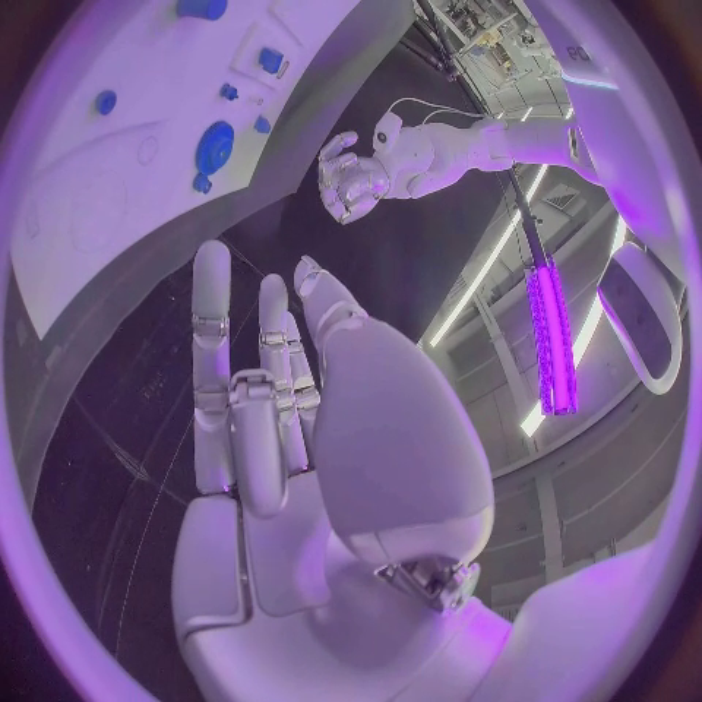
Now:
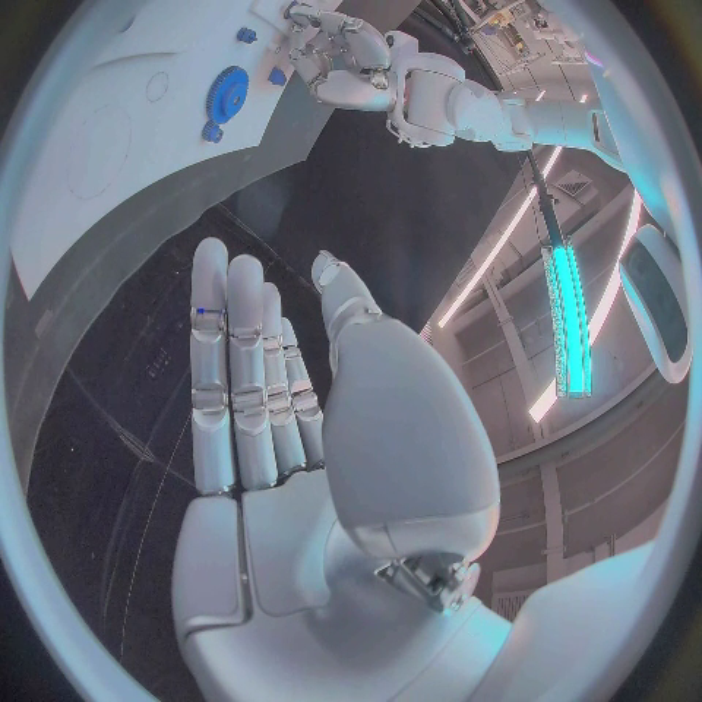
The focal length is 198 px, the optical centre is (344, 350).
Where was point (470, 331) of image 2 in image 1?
[462, 348]
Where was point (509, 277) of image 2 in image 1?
[500, 293]
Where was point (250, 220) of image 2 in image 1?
[244, 247]
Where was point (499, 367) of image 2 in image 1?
[492, 383]
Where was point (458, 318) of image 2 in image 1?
[450, 336]
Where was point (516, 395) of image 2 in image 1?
[509, 409]
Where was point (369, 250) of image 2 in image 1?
[358, 275]
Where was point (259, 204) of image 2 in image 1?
[252, 231]
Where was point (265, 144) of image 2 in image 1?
[254, 184]
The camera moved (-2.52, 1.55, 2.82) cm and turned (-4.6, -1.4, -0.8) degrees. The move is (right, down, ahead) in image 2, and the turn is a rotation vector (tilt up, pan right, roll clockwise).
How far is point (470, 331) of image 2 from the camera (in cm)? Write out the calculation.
Same point in image 1: (462, 348)
Lens distortion: too large to triangulate
Depth ≈ 269.5 cm
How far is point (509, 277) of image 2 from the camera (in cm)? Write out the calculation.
Same point in image 1: (500, 293)
Lens distortion: too large to triangulate
Depth ≈ 238.0 cm
